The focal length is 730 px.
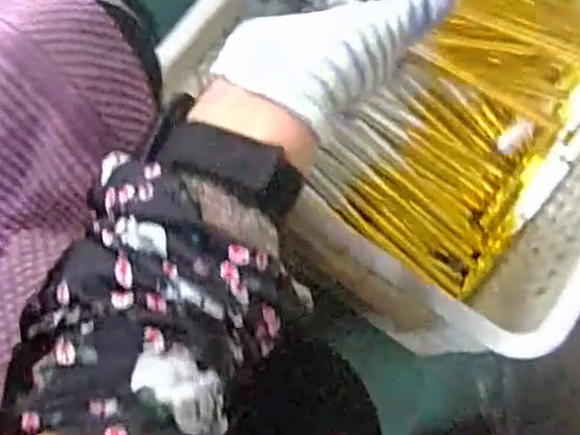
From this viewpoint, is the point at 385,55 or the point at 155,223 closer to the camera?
the point at 155,223

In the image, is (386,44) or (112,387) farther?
(386,44)

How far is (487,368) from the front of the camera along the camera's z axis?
2.552ft

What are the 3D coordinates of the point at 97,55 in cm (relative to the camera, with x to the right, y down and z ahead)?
(-11.2, -9.4, 41.1)

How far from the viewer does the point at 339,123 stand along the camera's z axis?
2.303 feet

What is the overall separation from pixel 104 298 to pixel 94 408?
1.54 inches

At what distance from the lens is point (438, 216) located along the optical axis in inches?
29.91

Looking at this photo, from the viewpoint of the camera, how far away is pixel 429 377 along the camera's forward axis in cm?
79.0

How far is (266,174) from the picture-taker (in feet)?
1.02

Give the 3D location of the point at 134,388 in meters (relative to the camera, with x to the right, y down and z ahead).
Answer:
(-0.058, 0.062, 0.279)

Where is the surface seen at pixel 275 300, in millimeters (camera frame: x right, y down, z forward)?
(-6, 32, 303)

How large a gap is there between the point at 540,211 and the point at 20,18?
1.682 feet

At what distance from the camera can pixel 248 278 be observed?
0.29 metres

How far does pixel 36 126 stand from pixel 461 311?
30.9 cm

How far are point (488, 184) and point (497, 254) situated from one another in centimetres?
7.3

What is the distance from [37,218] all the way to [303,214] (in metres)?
0.19

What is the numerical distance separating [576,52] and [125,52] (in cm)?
49.8

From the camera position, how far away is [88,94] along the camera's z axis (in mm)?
404

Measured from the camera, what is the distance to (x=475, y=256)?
0.77 m

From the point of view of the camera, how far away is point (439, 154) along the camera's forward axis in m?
0.75
